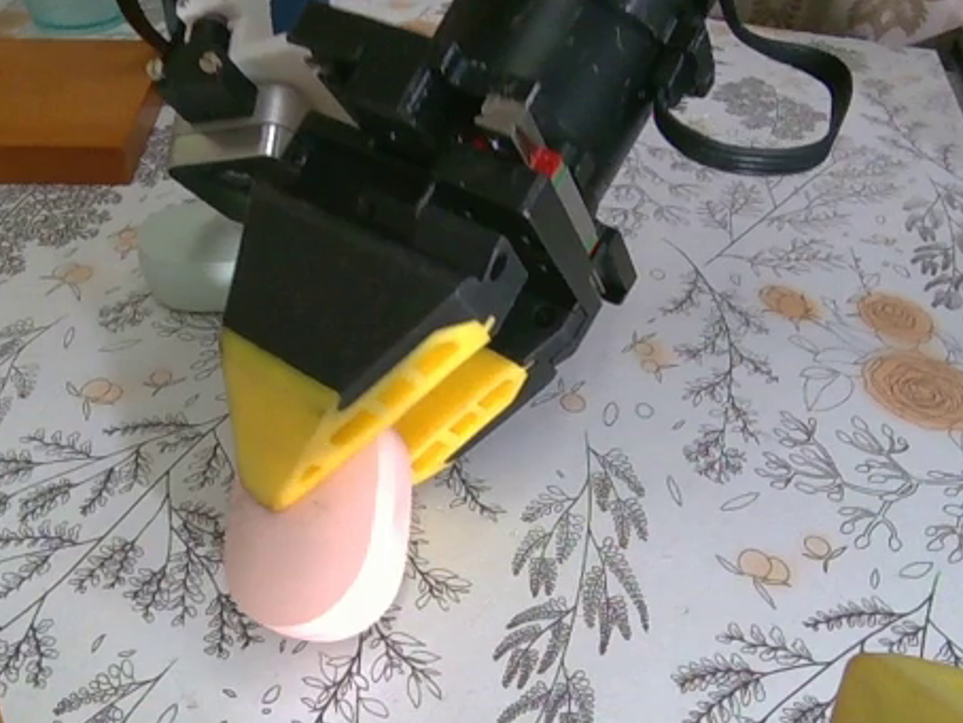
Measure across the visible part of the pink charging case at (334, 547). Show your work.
Actual span: about 4.4 cm
Opposite edges: (231, 589), (410, 518)
Span in pixels = sqrt((410 - 231)^2 + (589 - 518)^2) = 193 px
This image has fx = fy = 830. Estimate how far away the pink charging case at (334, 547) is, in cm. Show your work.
Depth = focal length * actual span / span in pixels = 830 * 4.4 / 193 = 18.9 cm
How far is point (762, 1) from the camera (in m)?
0.57
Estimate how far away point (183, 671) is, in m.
0.19
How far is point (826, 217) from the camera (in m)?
0.36
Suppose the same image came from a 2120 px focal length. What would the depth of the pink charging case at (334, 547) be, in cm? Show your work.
Depth = focal length * actual span / span in pixels = 2120 * 4.4 / 193 = 48.3 cm
